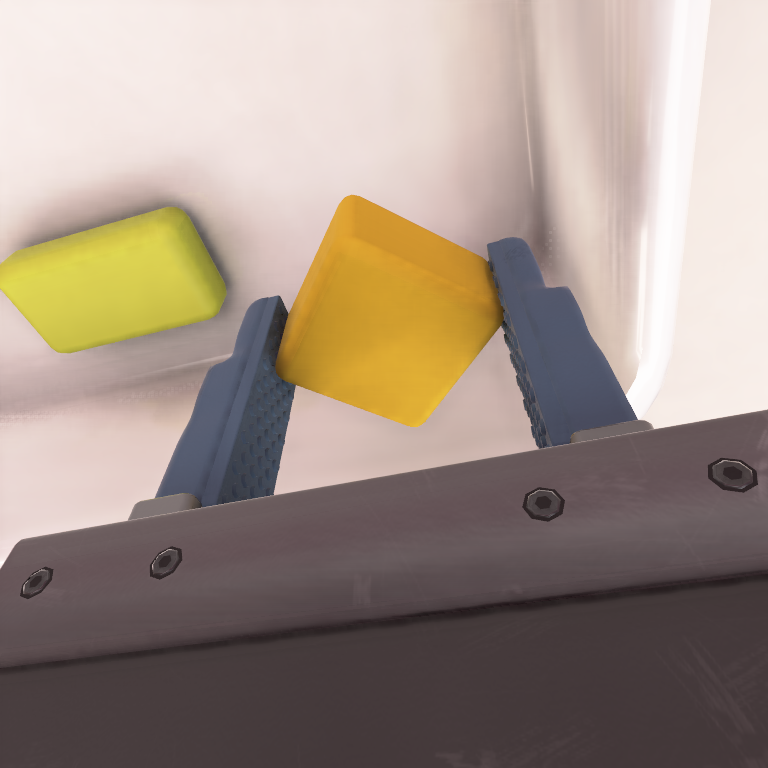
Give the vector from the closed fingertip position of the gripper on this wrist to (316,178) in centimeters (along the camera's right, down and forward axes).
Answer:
(-3.2, -6.7, 8.0)

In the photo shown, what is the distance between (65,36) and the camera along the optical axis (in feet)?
0.65

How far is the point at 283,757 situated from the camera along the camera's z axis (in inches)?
1.91

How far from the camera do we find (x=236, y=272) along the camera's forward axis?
10.36 inches

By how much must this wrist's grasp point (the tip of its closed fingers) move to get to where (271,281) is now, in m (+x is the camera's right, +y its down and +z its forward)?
(-0.059, -0.027, 0.114)

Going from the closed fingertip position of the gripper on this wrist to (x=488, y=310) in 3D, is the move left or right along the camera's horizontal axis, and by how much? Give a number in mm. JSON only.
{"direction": "right", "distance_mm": 23}

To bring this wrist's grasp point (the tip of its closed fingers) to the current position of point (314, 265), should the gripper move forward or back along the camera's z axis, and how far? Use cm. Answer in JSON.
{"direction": "back", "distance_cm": 2.1}

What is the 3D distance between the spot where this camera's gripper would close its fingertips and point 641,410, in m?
0.09

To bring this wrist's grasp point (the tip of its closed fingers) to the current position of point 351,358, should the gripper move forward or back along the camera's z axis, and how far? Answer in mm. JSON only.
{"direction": "back", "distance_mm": 23}

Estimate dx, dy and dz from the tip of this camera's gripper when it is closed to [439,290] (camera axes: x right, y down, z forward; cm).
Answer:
(1.1, 0.4, -3.5)

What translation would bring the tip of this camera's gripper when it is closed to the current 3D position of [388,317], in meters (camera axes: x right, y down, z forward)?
(0.000, 0.010, -0.031)

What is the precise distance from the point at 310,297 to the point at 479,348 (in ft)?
0.14

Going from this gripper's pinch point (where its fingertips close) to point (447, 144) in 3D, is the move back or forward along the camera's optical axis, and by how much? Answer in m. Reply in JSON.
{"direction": "forward", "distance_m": 0.070}

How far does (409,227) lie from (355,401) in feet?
0.15

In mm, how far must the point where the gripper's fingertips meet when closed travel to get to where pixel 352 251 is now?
42

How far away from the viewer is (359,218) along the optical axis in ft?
0.39

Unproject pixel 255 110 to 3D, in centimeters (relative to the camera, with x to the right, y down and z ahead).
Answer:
(-5.3, -11.3, 21.4)

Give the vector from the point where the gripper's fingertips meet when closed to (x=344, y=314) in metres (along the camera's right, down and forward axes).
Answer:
(-0.010, 0.009, -0.032)

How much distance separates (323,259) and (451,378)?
4.4cm

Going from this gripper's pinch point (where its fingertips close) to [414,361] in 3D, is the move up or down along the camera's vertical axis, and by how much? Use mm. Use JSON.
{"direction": "down", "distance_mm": 20}
